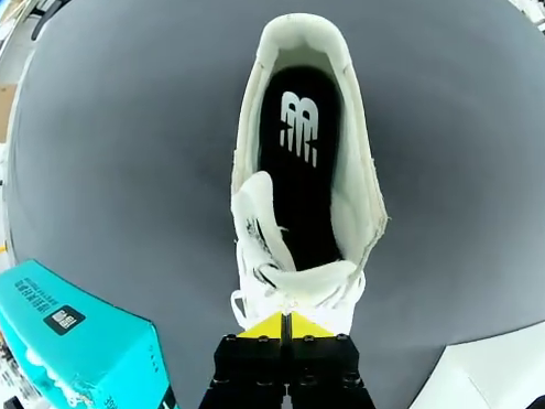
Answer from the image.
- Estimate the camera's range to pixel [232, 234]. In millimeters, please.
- 226 mm.
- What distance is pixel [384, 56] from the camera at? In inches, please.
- 7.4 in.
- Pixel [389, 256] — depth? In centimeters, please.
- 20.9 cm.
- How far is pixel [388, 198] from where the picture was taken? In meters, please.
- 0.204 m.
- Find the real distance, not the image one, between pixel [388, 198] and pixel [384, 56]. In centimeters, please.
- 15.3 cm.
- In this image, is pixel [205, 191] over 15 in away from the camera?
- No.
